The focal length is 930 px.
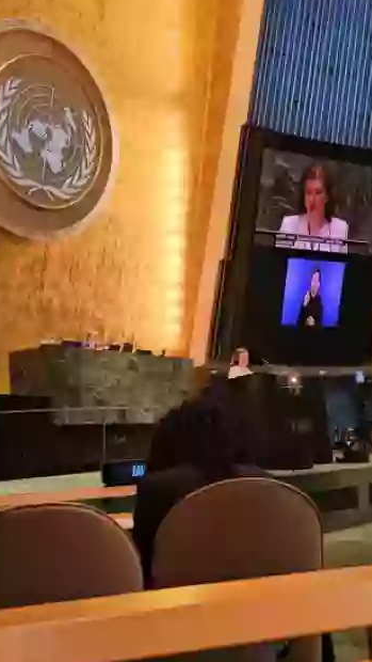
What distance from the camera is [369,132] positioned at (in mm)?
9183

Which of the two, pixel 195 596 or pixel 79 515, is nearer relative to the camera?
pixel 195 596

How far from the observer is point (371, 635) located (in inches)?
70.6

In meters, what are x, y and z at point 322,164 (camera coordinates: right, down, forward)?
(1.29, -1.56, 8.89)

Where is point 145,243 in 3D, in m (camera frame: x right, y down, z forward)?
(-0.36, -0.76, 8.22)

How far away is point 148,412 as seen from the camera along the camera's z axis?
7.23m

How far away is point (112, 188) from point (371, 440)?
365cm

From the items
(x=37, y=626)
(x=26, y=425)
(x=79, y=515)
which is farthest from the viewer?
(x=26, y=425)

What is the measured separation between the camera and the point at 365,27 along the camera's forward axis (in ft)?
29.3

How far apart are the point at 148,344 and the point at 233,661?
21.5 ft

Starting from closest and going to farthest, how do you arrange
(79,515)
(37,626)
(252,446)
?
(37,626) < (79,515) < (252,446)

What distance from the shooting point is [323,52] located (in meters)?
8.73

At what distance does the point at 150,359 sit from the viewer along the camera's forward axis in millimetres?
7519

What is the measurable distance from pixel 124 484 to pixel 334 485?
3564 millimetres

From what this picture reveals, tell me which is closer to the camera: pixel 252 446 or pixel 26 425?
pixel 252 446

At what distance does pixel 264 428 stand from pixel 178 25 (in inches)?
146

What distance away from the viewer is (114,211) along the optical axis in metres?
8.01

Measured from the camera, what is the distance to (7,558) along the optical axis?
162 centimetres

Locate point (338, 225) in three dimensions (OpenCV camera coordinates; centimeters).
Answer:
(148, -102, 914)

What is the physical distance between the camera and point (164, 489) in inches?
86.1

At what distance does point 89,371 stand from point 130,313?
1.25 meters

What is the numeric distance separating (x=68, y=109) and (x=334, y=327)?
11.3 feet

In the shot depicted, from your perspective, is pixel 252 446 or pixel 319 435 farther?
pixel 319 435
